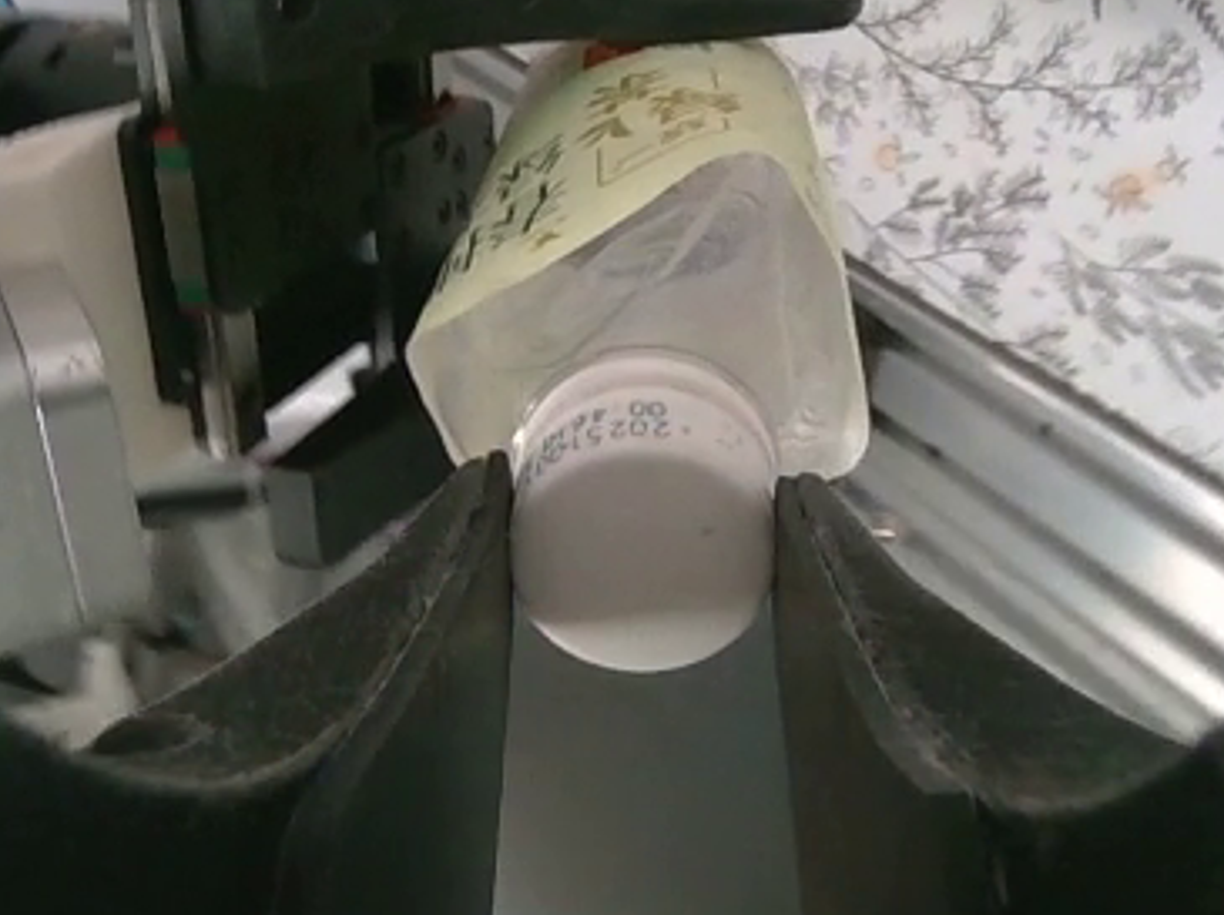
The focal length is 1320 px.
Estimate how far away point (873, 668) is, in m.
0.09
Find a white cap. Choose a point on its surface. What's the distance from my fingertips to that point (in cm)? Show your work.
Where the fingertips would meet: at (648, 493), depth ≈ 14.9 cm
White cap: at (645, 454), depth ≈ 13.6 cm
Forward = object depth - fingertip depth = 13.6 - 14.9 = -1.3 cm
Right of the fingertips ≈ 0.0 cm
Down from the fingertips ≈ -0.6 cm
Total distance = √(forward² + right² + down²) = √((-1.3)² + 0.0² + (-0.6)²) = 1.4 cm
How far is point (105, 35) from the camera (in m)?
0.25
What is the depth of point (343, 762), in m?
0.07
